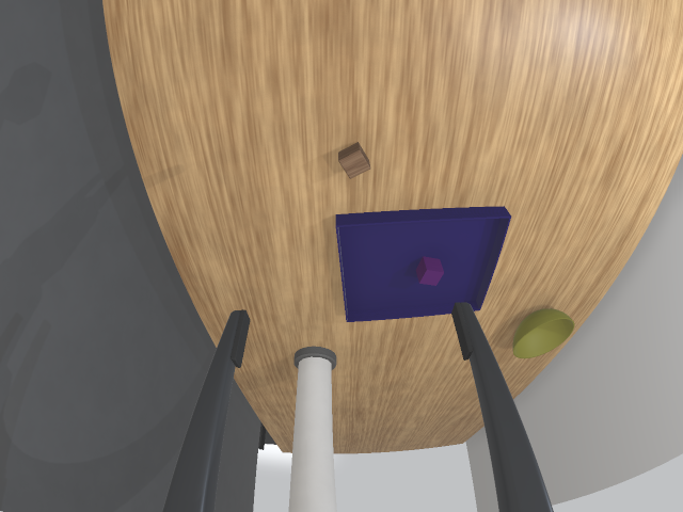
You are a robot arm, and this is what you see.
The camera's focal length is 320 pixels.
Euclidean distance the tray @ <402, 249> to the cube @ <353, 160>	0.168m
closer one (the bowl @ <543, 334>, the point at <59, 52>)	the point at <59, 52>
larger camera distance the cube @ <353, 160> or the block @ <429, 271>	the block
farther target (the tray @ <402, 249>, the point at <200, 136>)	the tray @ <402, 249>
